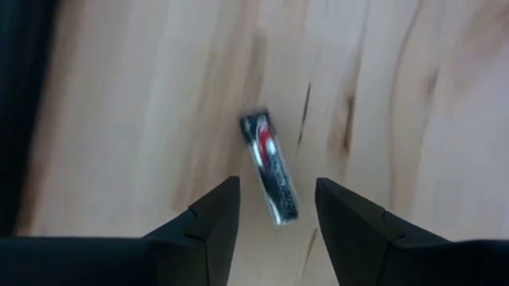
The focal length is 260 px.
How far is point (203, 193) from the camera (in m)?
0.120
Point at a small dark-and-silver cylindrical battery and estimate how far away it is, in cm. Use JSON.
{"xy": [270, 177], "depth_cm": 11.0}
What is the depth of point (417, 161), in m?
0.119
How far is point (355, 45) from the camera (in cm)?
12.0
